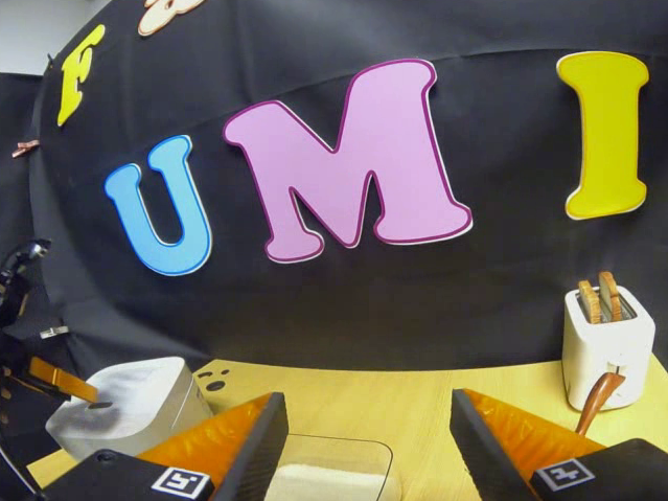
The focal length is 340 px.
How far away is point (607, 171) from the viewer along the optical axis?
0.367m

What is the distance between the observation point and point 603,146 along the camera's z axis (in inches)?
13.89

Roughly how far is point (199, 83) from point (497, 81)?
506 mm

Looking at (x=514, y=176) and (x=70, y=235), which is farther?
(x=70, y=235)

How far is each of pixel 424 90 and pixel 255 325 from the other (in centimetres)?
62.9

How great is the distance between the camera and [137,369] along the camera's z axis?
51.0 cm

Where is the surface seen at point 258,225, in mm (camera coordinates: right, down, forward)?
(-134, -51, 582)

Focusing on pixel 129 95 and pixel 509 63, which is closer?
pixel 509 63

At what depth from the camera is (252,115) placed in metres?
0.498

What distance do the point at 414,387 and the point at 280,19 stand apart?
81.1 centimetres

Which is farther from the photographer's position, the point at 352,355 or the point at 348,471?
the point at 352,355

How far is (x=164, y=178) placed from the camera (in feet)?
1.996

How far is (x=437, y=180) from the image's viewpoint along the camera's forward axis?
0.450 metres

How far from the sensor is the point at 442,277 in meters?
0.531

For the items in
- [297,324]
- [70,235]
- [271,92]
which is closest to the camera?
[271,92]

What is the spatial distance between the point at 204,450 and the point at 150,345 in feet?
3.236

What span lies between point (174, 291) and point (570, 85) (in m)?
0.902

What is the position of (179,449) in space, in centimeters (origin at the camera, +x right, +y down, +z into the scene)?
(-5.5, 7.7, 8.8)

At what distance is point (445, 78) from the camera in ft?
1.292

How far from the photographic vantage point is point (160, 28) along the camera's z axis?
0.502m

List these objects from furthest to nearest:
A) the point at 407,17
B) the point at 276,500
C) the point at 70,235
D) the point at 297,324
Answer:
the point at 70,235 → the point at 297,324 → the point at 407,17 → the point at 276,500

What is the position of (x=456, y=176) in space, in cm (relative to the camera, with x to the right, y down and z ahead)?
(17.4, -12.1, 44.5)

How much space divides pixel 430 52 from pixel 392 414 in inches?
26.53
